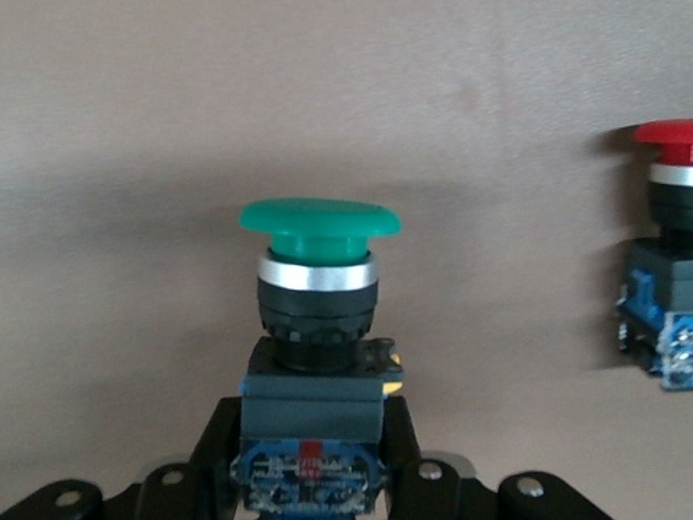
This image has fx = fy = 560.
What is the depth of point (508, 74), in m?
0.173
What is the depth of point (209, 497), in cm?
12.1
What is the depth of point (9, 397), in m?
0.188
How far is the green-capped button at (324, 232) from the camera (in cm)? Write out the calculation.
Actual size ≈ 3.0 cm
Endpoints: (265, 232), (397, 232)
Size in the image = 397 - 265 = 132 px
Depth = focal length · actual size / size in the image = 560 · 3.0 / 132 = 12.7 cm
